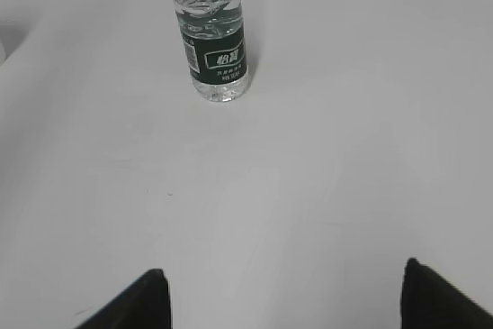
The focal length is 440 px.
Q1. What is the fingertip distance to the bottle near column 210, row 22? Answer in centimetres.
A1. 34.2

